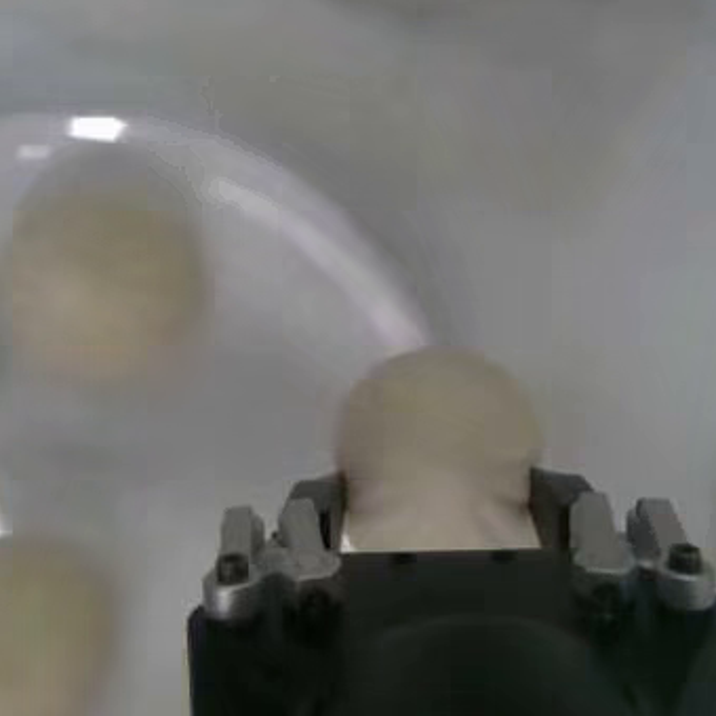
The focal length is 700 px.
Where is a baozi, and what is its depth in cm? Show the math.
Location: (436, 449)
Edge pixels: (337, 451), (539, 446)
Size in the image = √((539 - 337)² + (451 - 446)²) = 202 px
Actual size ≈ 6.7 cm
Depth = focal length · actual size / size in the image = 700 · 6.7 / 202 = 23.2 cm
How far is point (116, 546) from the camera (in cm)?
32.3
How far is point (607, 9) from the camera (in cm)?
42.5
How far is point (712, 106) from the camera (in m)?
0.442
